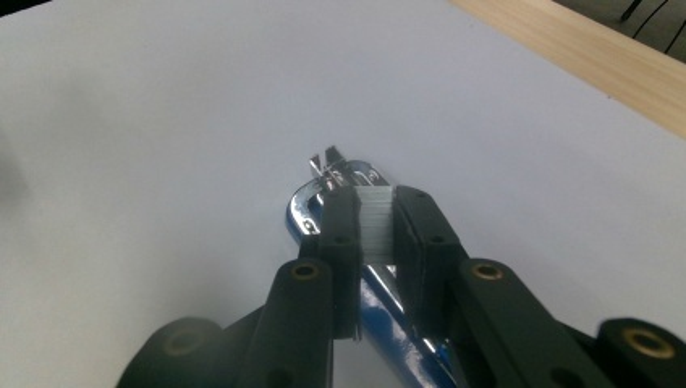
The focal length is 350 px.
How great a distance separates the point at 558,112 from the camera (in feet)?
0.74

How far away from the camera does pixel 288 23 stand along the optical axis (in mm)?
291

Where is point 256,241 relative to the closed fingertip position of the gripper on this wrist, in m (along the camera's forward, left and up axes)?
(0.078, 0.055, -0.020)

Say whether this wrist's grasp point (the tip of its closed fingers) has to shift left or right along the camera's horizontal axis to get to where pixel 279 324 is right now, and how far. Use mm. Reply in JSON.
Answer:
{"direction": "left", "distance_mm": 19}

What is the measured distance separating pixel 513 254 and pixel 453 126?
8.8cm

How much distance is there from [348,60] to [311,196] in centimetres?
13.0

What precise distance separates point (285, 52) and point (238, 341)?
0.25 m

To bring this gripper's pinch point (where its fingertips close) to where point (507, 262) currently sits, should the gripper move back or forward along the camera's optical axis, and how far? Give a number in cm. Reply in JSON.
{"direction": "forward", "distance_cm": 6.4}

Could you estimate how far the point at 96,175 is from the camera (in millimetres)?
221

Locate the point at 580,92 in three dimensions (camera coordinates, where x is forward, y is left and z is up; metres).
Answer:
(0.232, -0.158, 0.067)

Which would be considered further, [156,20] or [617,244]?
[156,20]

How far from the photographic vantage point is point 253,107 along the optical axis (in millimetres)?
243

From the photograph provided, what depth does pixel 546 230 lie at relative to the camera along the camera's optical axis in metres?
0.18

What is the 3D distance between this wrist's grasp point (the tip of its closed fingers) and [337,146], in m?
0.12

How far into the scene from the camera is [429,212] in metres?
0.09

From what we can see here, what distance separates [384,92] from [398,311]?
0.15m

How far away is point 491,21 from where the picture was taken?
31.2 centimetres

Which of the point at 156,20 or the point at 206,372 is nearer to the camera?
the point at 206,372

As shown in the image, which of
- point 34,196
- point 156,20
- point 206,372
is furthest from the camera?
point 156,20

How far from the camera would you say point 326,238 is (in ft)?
0.25

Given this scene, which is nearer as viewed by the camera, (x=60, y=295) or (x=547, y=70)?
(x=60, y=295)

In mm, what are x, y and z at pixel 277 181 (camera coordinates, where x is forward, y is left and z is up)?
(210, 39, 7)

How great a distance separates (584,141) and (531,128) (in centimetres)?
3.1

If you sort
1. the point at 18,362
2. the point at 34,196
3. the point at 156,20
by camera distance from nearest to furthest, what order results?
the point at 18,362 < the point at 34,196 < the point at 156,20

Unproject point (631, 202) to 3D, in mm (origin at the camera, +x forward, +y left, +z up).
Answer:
(189, -157, -5)

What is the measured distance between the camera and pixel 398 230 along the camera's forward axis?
0.292 feet

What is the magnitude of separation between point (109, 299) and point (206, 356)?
6.30 inches
